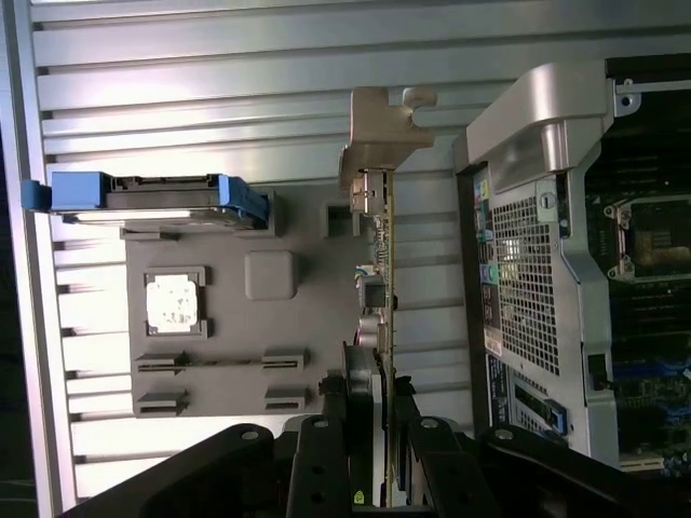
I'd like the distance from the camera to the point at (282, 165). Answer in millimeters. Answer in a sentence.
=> The z-distance from the camera to the point at (282, 165) is 390 millimeters.
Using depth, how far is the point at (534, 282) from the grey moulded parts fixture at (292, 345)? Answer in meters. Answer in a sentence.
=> From the point at (534, 282) to the grey moulded parts fixture at (292, 345) it is 0.214 meters.
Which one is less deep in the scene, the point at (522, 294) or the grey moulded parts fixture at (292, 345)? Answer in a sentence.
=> In the depth comparison of the point at (522, 294) and the grey moulded parts fixture at (292, 345), the closer one is the point at (522, 294).
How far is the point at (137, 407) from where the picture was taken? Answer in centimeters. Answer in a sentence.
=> The estimated depth of the point at (137, 407) from the camera is 36.2 centimeters.
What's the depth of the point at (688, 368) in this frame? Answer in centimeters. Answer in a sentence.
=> Looking through the camera, the point at (688, 368) is about 38.1 centimeters away.
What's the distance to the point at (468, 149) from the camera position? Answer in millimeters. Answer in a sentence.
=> From where the picture was taken, the point at (468, 149) is about 337 millimeters away.
